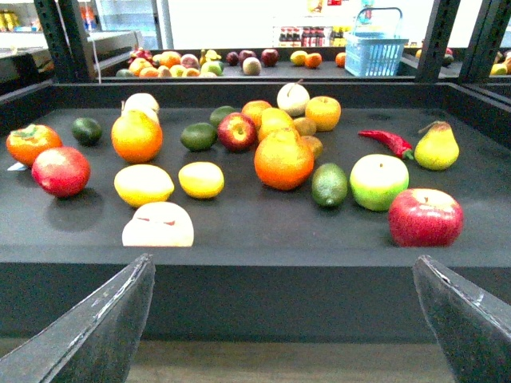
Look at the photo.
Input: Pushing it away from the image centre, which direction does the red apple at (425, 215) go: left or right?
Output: Right.
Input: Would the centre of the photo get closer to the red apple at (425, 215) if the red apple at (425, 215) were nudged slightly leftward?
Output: Yes.
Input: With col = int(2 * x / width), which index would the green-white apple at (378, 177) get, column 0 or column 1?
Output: Column 1.
